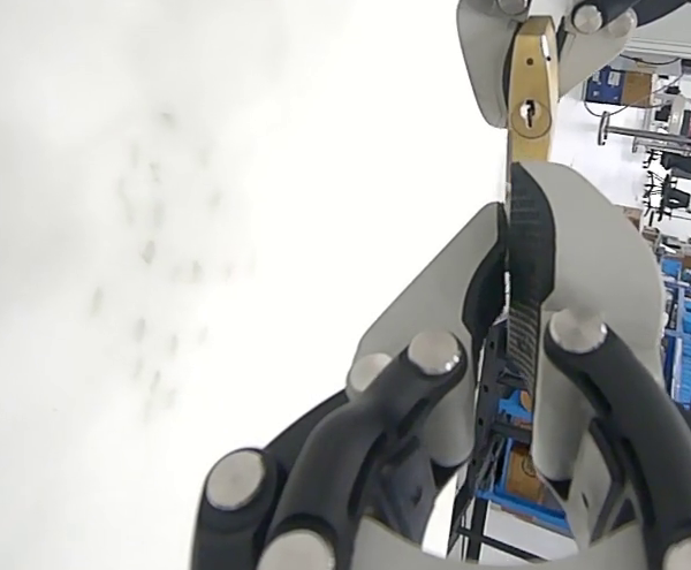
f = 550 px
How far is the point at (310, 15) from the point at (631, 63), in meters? ~3.628m
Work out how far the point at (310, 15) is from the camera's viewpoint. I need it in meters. ~0.240m
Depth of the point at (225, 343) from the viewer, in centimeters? ~25.8cm
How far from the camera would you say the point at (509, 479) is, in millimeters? ~2935mm
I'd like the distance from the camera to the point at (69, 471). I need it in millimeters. ~216mm
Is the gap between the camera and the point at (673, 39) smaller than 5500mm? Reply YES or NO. YES
